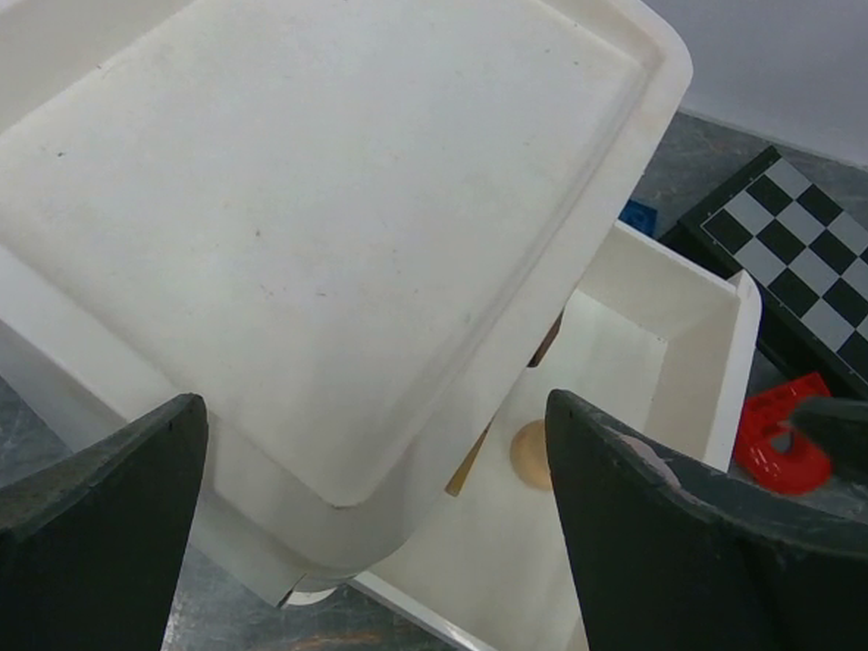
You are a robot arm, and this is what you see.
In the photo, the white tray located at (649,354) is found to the right of the gripper.
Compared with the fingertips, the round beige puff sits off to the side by 82 mm right.
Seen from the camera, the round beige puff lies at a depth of 339 mm.
